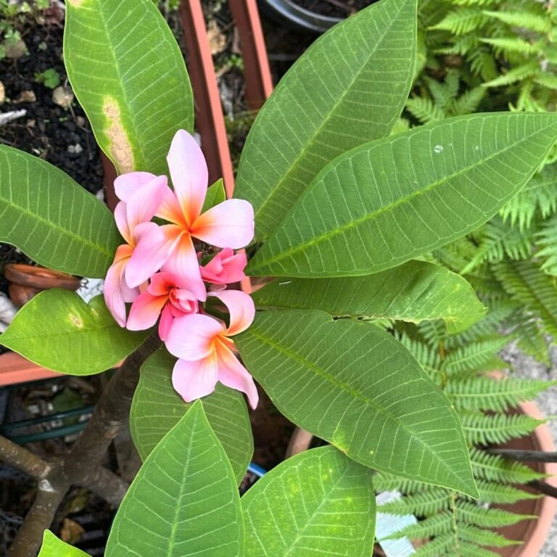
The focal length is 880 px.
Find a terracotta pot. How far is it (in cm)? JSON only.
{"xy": [35, 281], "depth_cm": 73.2}
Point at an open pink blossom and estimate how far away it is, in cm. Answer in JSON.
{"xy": [189, 218], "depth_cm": 54.2}
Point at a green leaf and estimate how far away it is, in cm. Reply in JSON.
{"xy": [358, 395], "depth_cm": 54.5}
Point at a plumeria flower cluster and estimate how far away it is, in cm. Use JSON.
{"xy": [183, 269], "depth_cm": 52.5}
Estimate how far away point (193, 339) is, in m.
0.543
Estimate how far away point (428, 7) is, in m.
1.090
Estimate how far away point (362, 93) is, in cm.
58.1
